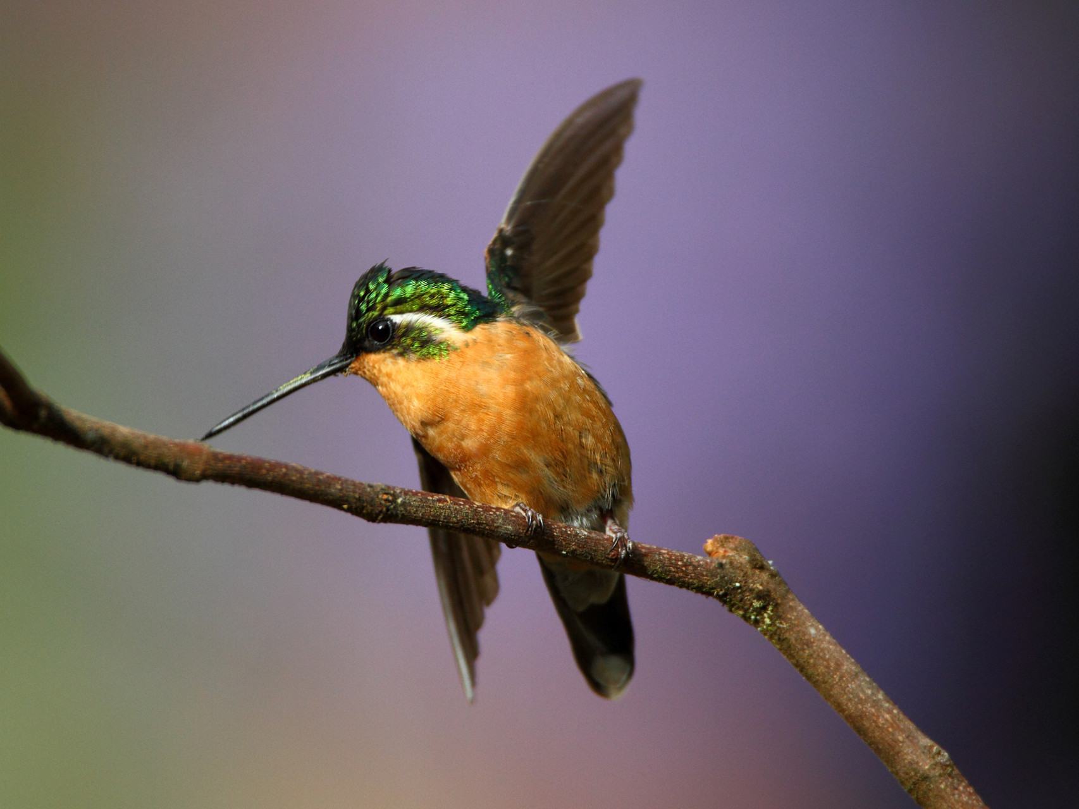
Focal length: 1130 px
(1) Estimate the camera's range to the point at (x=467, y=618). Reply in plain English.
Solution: Along the camera's viewing axis, the point at (x=467, y=618) is 17.9 centimetres out.
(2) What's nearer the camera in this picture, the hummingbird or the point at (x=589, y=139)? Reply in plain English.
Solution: Of the hummingbird and the point at (x=589, y=139), nearest the camera position is the hummingbird.
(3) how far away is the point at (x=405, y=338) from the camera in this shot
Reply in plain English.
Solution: The point at (x=405, y=338) is at a depth of 14.9 centimetres.
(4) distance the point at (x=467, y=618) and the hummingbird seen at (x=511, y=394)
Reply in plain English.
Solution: The Euclidean distance from the point at (x=467, y=618) to the hummingbird seen at (x=511, y=394) measures 4.9 centimetres.
